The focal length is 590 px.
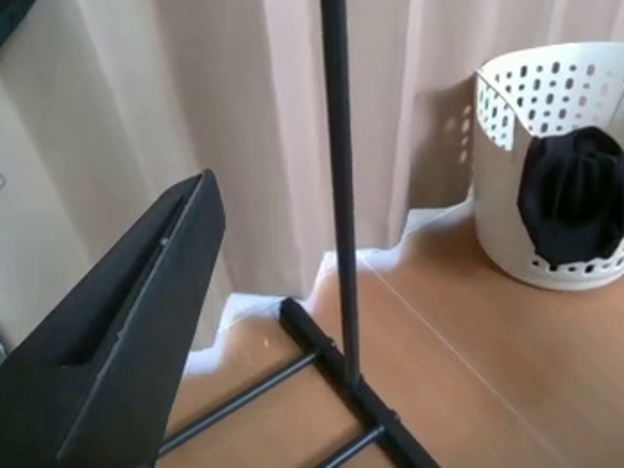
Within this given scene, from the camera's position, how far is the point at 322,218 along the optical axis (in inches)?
40.61

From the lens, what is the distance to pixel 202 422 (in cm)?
89.0

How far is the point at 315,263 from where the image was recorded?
1.037 metres

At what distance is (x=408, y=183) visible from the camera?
1042 millimetres

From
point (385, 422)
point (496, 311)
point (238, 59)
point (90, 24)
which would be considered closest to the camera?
point (90, 24)

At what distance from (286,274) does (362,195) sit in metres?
0.185

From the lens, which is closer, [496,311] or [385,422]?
[385,422]

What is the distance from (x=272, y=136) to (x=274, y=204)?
0.124 meters

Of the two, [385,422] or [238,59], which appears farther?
[385,422]

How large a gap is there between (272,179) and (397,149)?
0.225 meters

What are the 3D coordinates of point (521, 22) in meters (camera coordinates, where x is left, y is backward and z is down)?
(-0.373, -0.997, -0.381)

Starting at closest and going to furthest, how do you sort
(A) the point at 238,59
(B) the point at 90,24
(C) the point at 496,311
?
(B) the point at 90,24 → (A) the point at 238,59 → (C) the point at 496,311

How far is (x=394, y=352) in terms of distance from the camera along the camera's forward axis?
0.966m

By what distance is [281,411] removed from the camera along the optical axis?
0.906m

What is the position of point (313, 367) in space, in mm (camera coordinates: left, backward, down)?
(-5, -955, 212)

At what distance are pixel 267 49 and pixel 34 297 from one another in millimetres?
403

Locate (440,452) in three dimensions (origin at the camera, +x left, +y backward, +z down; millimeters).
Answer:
(-185, -833, 314)

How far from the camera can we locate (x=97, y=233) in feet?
2.578

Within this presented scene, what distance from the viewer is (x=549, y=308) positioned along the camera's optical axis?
100.0cm

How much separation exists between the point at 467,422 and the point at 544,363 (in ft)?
0.562

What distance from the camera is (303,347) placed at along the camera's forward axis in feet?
3.222

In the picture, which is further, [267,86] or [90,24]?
[267,86]

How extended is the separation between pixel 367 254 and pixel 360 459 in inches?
15.51
